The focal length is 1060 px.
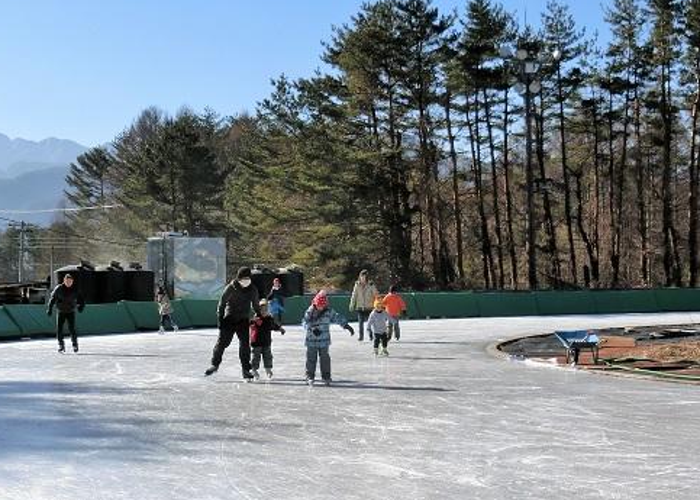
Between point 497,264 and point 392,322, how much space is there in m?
51.3

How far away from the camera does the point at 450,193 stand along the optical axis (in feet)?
233

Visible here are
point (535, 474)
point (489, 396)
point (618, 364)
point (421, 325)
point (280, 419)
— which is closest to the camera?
point (535, 474)

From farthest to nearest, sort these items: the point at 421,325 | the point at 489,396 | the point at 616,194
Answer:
the point at 616,194 > the point at 421,325 > the point at 489,396

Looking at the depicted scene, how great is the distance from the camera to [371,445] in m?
10.5

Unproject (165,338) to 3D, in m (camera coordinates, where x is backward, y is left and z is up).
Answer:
(-30.89, 5.40, -2.60)

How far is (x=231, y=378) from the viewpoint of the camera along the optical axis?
17.6m

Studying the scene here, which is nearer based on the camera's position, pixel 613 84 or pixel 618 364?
pixel 618 364

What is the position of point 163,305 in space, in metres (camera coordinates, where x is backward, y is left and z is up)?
(-34.22, 6.08, -1.80)

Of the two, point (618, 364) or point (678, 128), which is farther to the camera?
point (678, 128)

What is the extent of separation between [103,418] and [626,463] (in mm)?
6082

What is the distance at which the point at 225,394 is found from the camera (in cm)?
1514

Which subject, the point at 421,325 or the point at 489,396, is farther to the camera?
the point at 421,325

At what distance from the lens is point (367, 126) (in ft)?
214

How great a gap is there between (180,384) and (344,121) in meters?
50.4

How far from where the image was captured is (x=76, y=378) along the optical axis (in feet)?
58.0

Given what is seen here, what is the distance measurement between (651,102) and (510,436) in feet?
192

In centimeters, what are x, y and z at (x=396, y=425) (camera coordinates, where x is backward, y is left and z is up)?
(-1202, -52, -197)

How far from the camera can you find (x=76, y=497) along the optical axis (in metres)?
7.82

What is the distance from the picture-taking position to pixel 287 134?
74.1m

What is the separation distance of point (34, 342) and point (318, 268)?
3790 centimetres

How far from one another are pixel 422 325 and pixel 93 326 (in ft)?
40.2

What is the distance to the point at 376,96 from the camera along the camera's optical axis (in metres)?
64.3
